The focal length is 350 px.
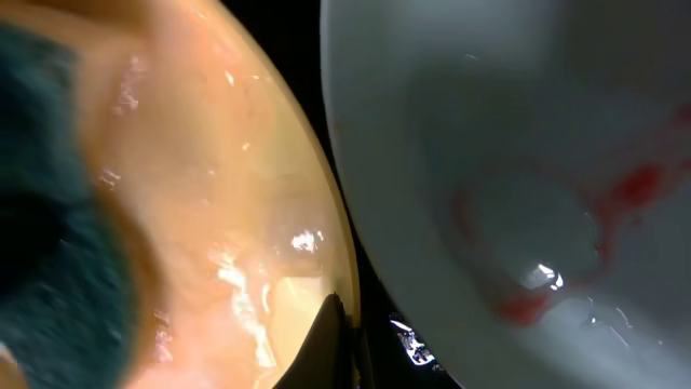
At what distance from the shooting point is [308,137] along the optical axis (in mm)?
88

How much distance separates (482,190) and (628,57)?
3.6 centimetres

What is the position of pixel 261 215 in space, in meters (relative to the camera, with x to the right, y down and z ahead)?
(-0.022, 0.006, 0.098)

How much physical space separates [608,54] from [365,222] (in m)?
0.058

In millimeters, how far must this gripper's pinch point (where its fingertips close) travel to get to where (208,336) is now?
46

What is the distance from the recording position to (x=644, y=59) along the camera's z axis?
0.064 metres

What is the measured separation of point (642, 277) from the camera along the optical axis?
72 millimetres

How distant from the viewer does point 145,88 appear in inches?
3.81

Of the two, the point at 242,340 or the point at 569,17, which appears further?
the point at 242,340

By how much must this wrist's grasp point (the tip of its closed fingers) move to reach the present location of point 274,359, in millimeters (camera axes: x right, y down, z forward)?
(-20, 15, 10)

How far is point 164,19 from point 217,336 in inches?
3.63

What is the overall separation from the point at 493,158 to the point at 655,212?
0.032 m

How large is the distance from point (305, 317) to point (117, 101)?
3.18 inches

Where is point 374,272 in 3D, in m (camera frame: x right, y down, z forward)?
(0.008, 0.019, 0.084)

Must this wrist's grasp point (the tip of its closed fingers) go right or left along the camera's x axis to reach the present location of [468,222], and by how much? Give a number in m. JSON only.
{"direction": "right", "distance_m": 0.029}

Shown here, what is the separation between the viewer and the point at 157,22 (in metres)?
0.090

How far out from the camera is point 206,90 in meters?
0.094

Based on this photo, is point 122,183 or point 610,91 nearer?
point 610,91

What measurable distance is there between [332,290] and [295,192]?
0.027 m

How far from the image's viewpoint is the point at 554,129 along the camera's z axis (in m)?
0.071

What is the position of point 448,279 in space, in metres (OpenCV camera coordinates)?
(0.025, 0.020, 0.082)

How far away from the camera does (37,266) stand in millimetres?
96

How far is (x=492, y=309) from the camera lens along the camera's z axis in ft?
0.268

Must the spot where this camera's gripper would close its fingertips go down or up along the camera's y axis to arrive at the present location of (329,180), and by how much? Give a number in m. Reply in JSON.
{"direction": "up", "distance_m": 0.038}

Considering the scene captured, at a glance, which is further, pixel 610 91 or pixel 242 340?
pixel 242 340
